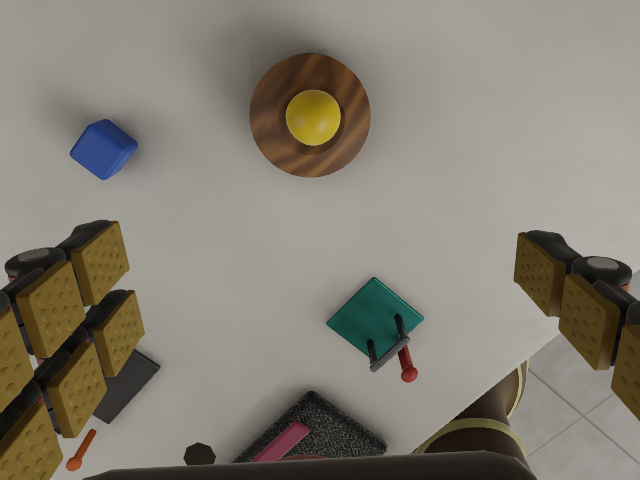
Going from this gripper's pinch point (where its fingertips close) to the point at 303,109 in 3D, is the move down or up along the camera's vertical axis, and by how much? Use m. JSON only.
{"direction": "up", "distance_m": 0.123}

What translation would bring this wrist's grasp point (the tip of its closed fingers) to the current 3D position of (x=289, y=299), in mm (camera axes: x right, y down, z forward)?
(-39, 65, 437)

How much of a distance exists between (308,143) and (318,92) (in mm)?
45

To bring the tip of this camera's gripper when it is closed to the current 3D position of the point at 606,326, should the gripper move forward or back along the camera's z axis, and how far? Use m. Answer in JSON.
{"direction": "back", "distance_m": 0.052}

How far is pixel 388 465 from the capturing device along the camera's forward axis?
0.031m

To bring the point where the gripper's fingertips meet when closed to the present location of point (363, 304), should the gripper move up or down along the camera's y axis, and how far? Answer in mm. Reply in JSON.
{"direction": "down", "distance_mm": 71}

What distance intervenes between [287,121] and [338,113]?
0.046 metres

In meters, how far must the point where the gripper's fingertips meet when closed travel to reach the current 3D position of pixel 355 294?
0.436

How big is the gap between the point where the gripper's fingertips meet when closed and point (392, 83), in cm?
39.0

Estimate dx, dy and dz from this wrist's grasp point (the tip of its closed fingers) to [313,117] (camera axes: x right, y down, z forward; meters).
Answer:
(-0.007, -0.116, 0.251)

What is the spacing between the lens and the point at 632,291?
4.717ft

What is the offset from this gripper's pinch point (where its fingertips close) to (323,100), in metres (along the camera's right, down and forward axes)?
(0.002, -0.131, 0.254)

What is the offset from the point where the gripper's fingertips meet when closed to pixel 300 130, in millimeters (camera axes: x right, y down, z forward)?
(-18, -106, 260)

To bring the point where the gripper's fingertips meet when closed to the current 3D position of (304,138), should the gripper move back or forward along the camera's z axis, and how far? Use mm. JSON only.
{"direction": "forward", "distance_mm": 266}

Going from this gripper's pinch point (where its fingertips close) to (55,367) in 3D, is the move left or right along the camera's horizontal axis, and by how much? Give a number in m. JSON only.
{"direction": "left", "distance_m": 0.072}

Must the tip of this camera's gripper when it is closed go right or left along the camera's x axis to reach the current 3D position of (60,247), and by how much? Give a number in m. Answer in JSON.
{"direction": "left", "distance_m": 0.076}

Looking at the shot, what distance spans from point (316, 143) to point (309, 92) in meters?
0.045

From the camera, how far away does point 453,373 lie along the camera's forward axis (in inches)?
25.51

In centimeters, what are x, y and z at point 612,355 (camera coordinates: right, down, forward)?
(7.4, 2.9, 12.2)

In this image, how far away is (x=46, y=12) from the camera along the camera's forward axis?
48.3 centimetres
